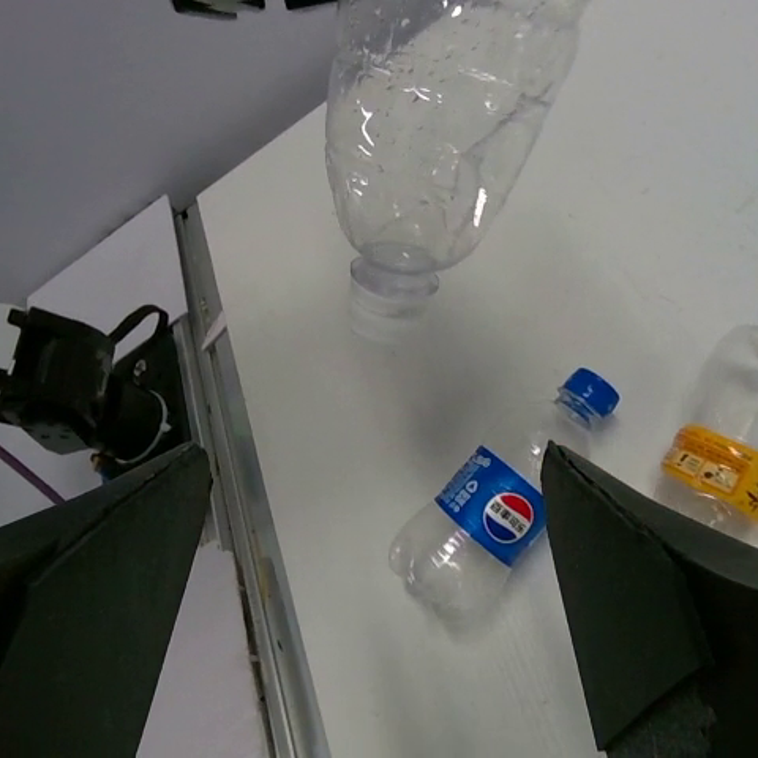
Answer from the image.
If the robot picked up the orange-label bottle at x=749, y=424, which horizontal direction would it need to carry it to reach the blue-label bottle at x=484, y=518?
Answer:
Left.
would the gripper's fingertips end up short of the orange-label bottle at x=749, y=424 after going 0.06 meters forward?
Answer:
Yes.
